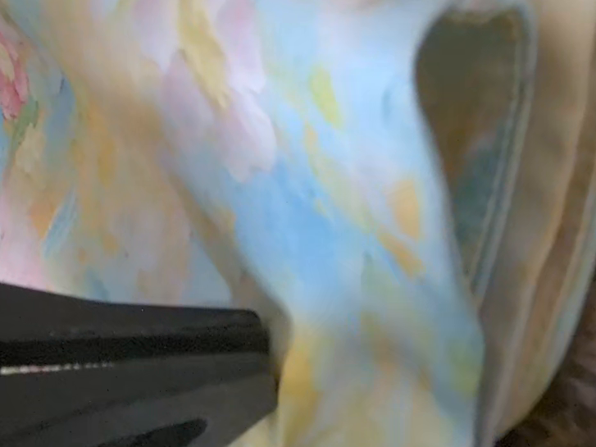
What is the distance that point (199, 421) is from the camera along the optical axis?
0.123m

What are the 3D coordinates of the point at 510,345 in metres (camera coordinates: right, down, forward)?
(0.033, 0.017, 0.083)

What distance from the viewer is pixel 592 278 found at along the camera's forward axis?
0.262 ft

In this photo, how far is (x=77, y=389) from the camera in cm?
10.6

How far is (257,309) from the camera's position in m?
0.131

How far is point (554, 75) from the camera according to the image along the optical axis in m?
0.075

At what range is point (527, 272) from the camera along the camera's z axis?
0.081 metres

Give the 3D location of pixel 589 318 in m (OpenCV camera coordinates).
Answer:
(0.045, 0.013, 0.081)

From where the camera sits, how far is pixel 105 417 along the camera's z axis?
0.351 feet

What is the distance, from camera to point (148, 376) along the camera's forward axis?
0.111 metres

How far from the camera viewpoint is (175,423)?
12.4cm

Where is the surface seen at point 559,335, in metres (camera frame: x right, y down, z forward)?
(0.041, 0.016, 0.084)
